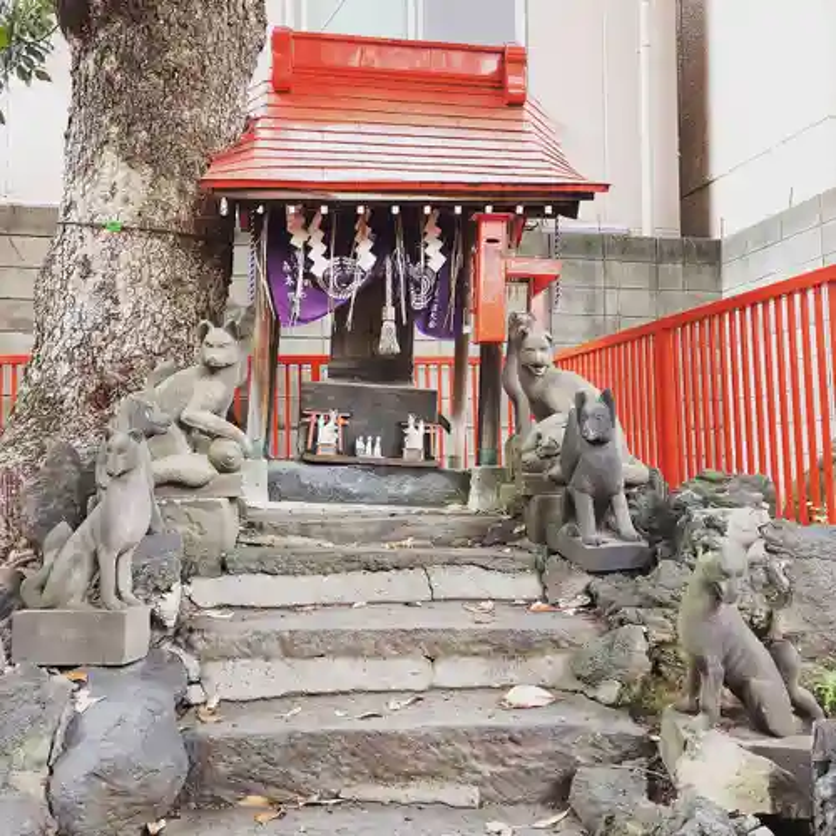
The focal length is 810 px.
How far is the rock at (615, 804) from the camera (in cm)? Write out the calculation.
Endpoints: (568, 804), (652, 804)
True span ~ 35.8 cm
Span in pixels = 652 - 568 = 84 px
Depth = focal length * true span / span in pixels = 810 * 35.8 / 84 = 345.2 cm
